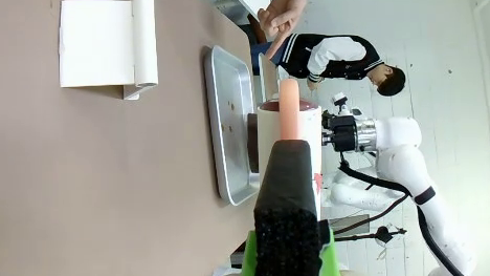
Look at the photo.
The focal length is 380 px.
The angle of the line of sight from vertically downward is 74 degrees.
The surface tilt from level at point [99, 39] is 50 degrees.
